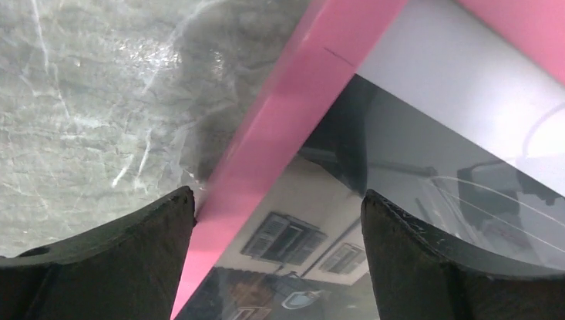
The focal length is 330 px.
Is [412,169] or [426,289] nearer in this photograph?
[426,289]

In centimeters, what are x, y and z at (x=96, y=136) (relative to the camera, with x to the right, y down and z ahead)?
(-7.9, -1.0, 14.3)

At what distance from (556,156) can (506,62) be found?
61 mm

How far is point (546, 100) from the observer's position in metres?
0.13

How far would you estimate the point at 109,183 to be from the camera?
159 mm

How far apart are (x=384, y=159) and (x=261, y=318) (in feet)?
0.47

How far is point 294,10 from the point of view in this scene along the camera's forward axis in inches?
4.39

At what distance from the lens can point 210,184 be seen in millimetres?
144

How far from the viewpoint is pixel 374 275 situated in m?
0.12

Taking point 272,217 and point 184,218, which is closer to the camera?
point 184,218

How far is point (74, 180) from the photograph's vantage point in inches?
6.23

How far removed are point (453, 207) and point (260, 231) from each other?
101mm

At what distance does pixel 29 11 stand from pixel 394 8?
4.75 inches

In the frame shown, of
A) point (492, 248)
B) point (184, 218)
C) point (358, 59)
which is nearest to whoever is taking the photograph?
point (358, 59)

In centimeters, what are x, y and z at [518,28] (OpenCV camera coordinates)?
(8.1, -4.5, 11.0)

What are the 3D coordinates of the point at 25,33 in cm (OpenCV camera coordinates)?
(-9.0, -4.4, 11.7)

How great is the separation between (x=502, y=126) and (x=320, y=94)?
0.09 meters

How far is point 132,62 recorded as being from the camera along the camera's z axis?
123 mm

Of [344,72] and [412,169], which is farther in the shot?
[412,169]

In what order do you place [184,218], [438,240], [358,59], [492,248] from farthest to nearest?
[492,248] → [184,218] → [358,59] → [438,240]

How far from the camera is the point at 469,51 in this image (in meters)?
0.12

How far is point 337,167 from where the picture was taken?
151 millimetres

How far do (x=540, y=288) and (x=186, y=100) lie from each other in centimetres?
12.2
